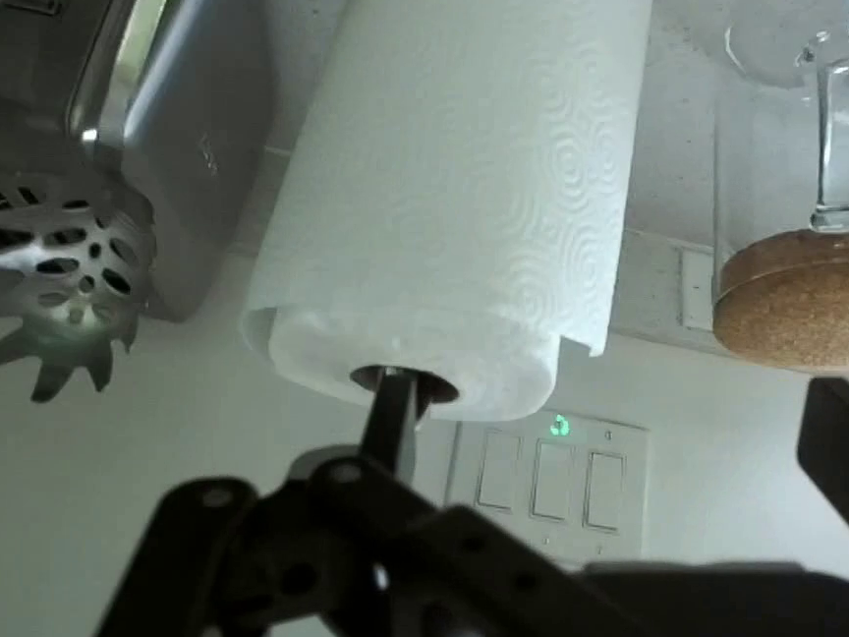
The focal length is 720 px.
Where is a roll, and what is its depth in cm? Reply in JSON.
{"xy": [463, 173], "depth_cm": 24.3}
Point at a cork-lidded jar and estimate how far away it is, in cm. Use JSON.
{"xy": [836, 300], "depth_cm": 33.7}
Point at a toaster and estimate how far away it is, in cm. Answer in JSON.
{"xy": [206, 144], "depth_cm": 43.8}
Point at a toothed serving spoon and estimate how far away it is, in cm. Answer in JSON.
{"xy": [64, 296], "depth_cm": 28.7}
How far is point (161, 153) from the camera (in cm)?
37.2
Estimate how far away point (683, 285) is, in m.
0.655
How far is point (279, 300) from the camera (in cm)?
24.3
